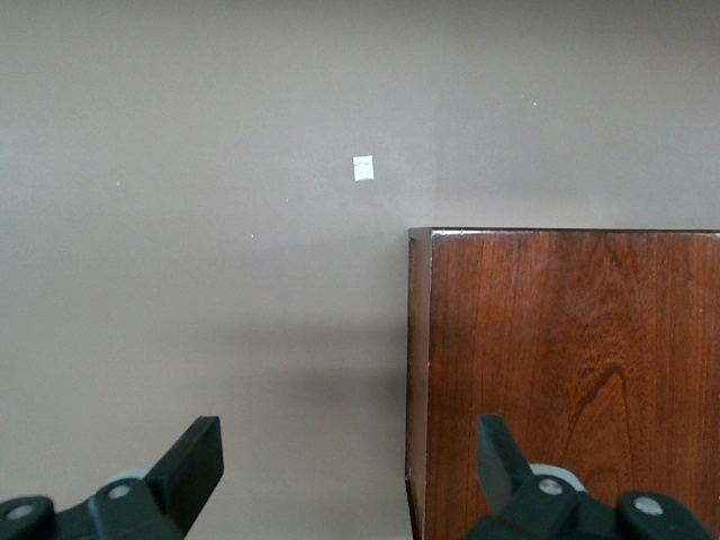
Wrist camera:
Based on this photo, what's the distance between point (x=667, y=104) and the box at (x=574, y=349)?
a) 69 cm
b) 22 cm
c) 39 cm
-> c) 39 cm
Work out how far point (x=234, y=362) is from point (x=83, y=304).
a) 21 cm
b) 12 cm
c) 36 cm
d) 61 cm
-> a) 21 cm
depth check: point (x=83, y=304) beyond point (x=456, y=465)?
a) No
b) Yes
-> b) Yes
Between point (x=62, y=381) and the box at (x=574, y=349), which is nearer the lens?
a) point (x=62, y=381)
b) the box at (x=574, y=349)
-> b) the box at (x=574, y=349)
the depth at point (x=234, y=362)?
a) 57 cm
b) 123 cm
c) 84 cm
-> a) 57 cm
the depth at point (x=395, y=437)?
a) 58 cm
b) 36 cm
c) 23 cm
-> a) 58 cm
Looking at this photo, what's the depth of point (x=667, y=104)?
a) 102 cm
b) 54 cm
c) 194 cm
d) 368 cm
-> b) 54 cm
What distance separates point (x=353, y=122) from the camera?
a) 192 cm
b) 102 cm
c) 54 cm
-> c) 54 cm
